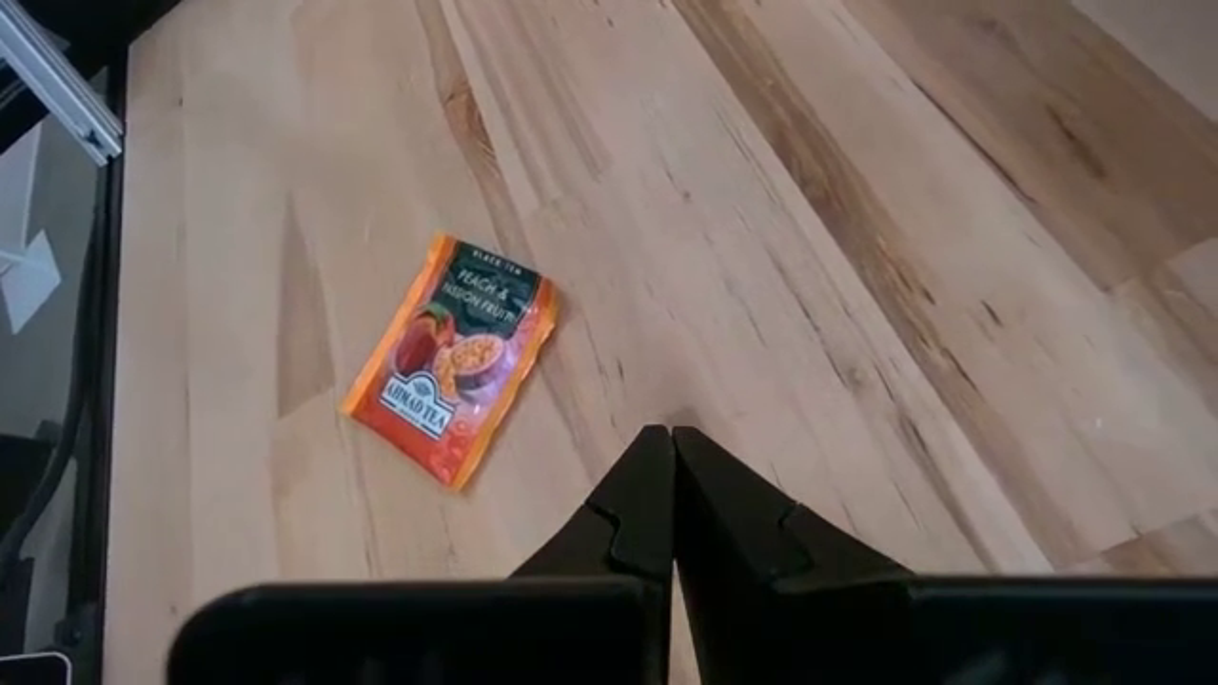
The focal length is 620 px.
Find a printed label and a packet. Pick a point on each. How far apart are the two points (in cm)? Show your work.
Printed label: at (412, 398), depth ≈ 21.5 cm
Packet: at (446, 370), depth ≈ 21.3 cm
Gap in the image plane ≈ 1.6 cm
Depth gap = 21.5 - 21.3 = 0.2 cm
Distance = √(gap in the image plane² + depth gap²) = √(1.6² + 0.2²) = 1.6 cm
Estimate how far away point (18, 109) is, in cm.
43.3
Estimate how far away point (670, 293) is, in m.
0.192
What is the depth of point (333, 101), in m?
0.302
